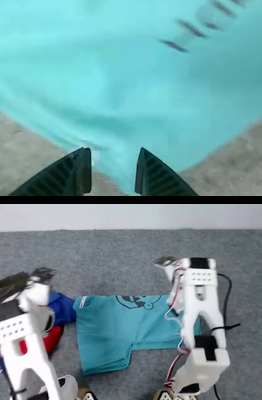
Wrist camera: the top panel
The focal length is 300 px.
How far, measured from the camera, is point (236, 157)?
21.5cm

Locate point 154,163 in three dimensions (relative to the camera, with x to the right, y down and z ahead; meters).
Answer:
(0.009, 0.026, 0.119)

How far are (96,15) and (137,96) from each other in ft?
0.19

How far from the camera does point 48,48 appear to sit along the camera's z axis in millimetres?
179

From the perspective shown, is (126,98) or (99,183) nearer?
(126,98)

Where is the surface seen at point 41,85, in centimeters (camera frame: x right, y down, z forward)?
(-5.9, -0.8, 19.1)

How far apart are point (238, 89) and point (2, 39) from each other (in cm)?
14.8

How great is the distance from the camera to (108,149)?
0.701ft

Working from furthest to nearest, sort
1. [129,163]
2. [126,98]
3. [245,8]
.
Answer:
[129,163] → [126,98] → [245,8]

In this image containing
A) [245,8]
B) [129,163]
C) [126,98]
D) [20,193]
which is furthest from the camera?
[129,163]

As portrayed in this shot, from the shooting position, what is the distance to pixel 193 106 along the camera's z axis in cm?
19.6

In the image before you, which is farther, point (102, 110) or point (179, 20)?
point (102, 110)

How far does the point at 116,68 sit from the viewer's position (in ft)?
0.60

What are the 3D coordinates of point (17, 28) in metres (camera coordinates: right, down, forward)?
(-0.067, -0.041, 0.173)

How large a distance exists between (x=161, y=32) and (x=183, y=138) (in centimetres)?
7.7

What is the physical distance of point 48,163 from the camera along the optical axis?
222mm

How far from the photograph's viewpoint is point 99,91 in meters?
0.19

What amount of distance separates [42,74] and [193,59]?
94 mm

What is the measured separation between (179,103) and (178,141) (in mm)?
31

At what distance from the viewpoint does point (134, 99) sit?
0.19 m

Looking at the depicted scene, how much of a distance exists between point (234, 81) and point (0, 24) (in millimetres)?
144

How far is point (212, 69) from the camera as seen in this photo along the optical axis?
0.18m
